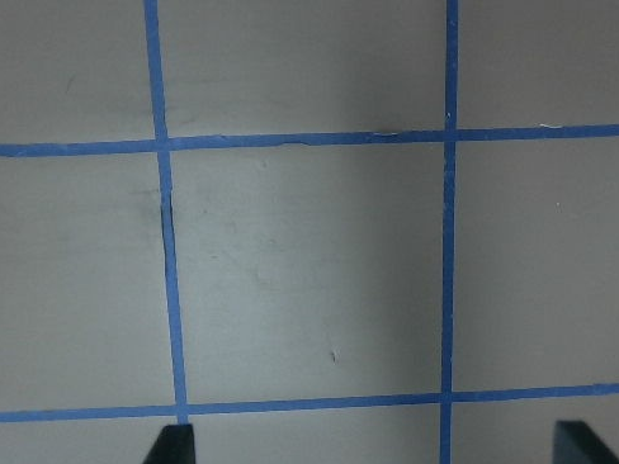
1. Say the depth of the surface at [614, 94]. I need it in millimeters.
485 millimeters
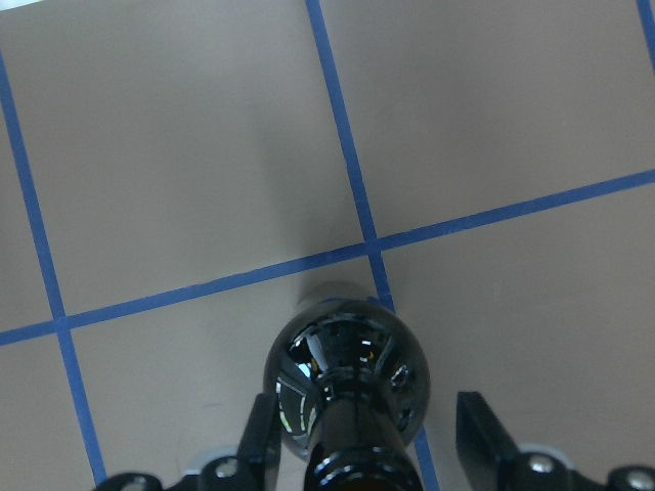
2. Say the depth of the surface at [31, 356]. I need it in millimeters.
354 millimeters
